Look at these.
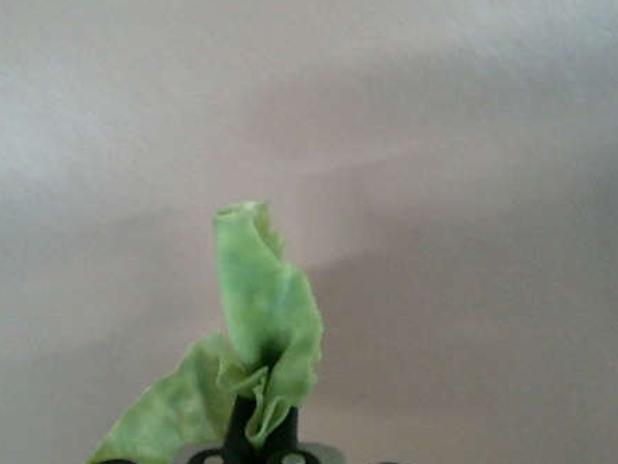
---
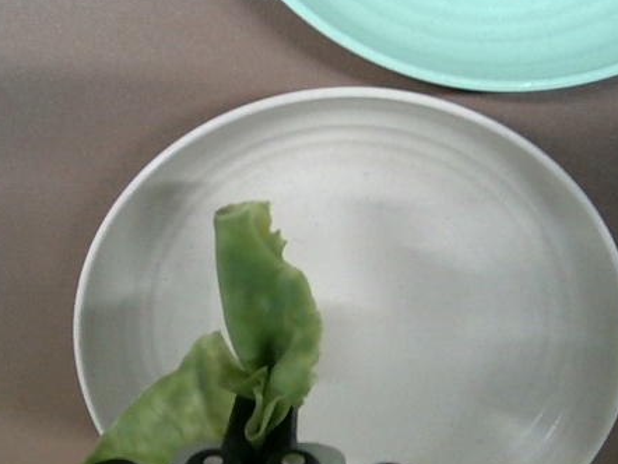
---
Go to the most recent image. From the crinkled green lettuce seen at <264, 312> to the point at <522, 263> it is 98 millimetres.
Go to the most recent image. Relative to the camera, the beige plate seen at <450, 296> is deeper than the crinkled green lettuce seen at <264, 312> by 53 millimetres.
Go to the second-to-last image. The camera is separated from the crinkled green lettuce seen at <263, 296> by 147 millimetres.
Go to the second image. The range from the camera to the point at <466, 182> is 184 millimetres.
